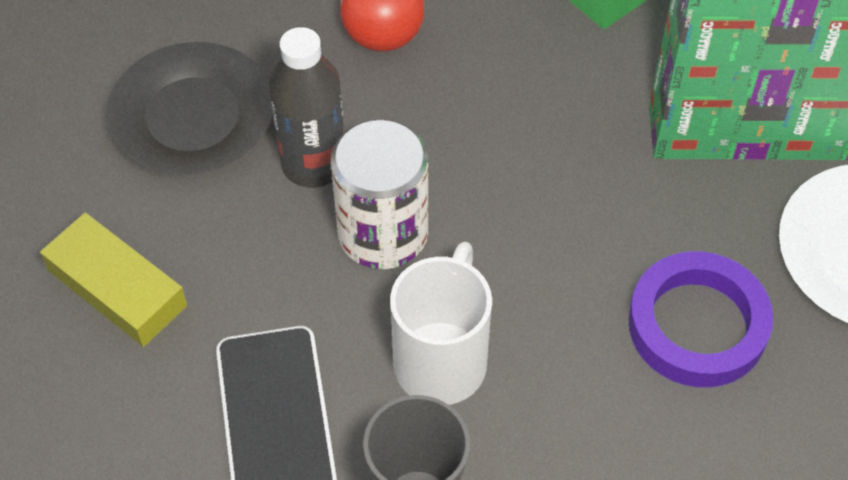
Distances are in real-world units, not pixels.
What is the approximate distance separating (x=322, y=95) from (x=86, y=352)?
0.27 meters

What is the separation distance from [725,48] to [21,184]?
0.59 m

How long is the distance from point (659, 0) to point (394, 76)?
0.26 metres

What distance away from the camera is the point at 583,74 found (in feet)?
4.21

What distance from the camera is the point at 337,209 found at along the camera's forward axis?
1136mm

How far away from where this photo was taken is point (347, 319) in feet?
3.77

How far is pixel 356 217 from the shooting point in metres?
1.11

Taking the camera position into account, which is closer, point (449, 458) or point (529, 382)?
point (449, 458)

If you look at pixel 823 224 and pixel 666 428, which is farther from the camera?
pixel 823 224

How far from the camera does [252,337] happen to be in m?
1.13

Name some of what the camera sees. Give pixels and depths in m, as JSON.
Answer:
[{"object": "bottle", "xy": [306, 109], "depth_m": 1.127}]

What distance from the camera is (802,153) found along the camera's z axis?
4.013 feet

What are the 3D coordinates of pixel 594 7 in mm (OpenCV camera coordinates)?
(153, -209, 1301)

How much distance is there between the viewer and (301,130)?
1.15m

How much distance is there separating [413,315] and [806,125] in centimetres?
36.4

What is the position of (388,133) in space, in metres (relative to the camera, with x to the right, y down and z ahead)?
(-0.027, -0.082, 1.110)

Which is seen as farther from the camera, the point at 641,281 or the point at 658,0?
the point at 658,0

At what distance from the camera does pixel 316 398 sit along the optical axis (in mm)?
1102
